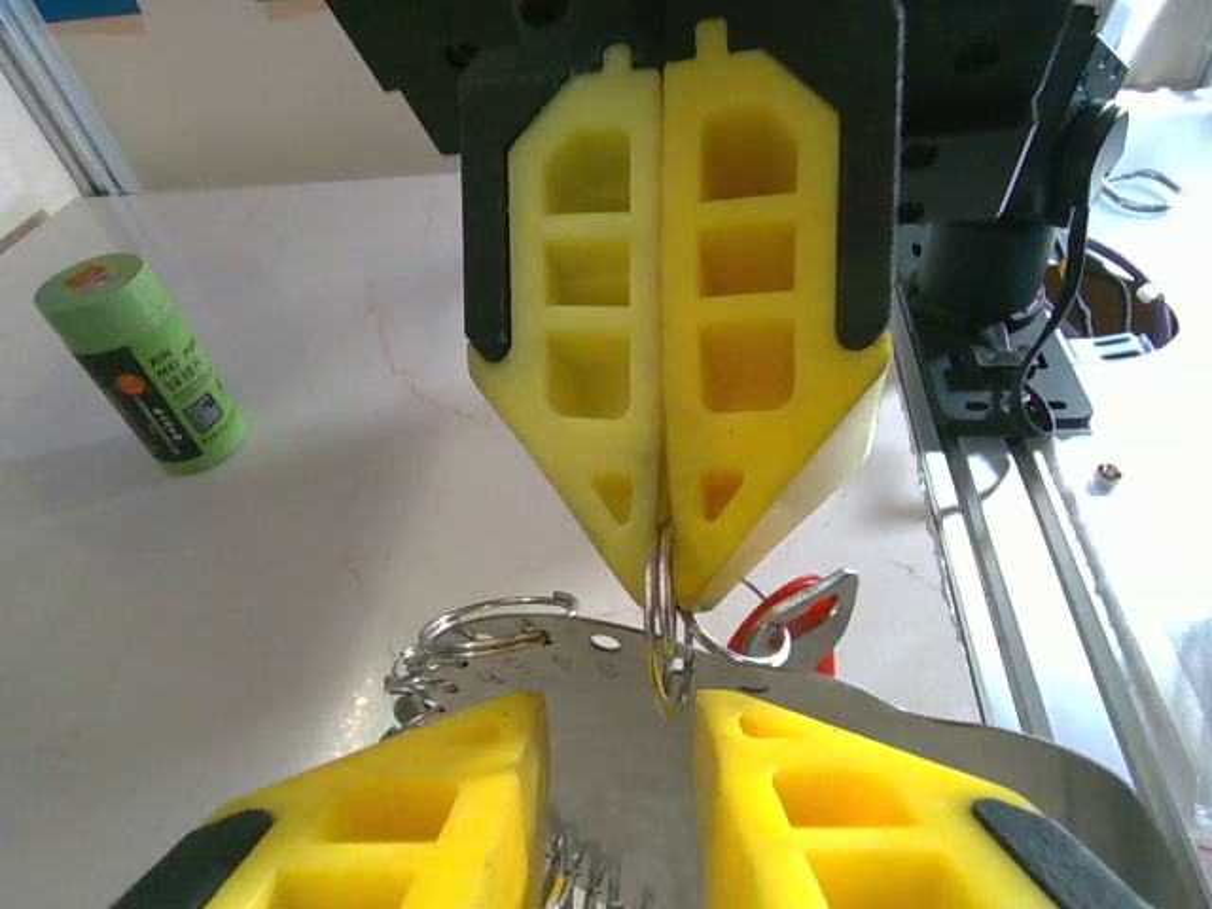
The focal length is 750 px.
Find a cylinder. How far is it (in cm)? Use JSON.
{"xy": [142, 362], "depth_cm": 35.0}
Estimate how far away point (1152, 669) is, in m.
0.264
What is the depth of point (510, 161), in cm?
9.1
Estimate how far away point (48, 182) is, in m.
0.714
